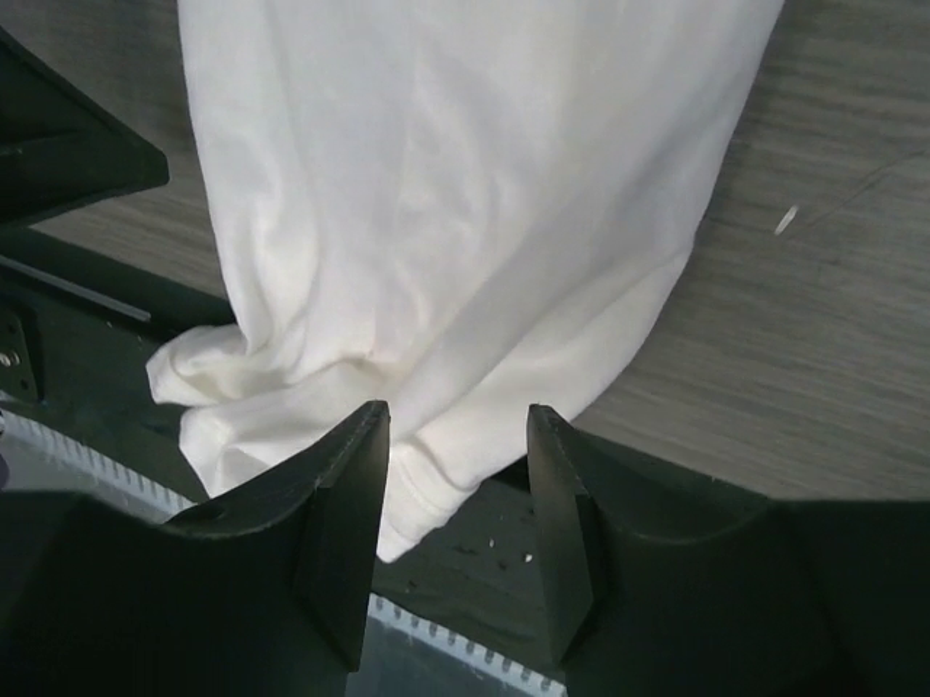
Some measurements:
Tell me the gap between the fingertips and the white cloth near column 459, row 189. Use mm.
83 mm
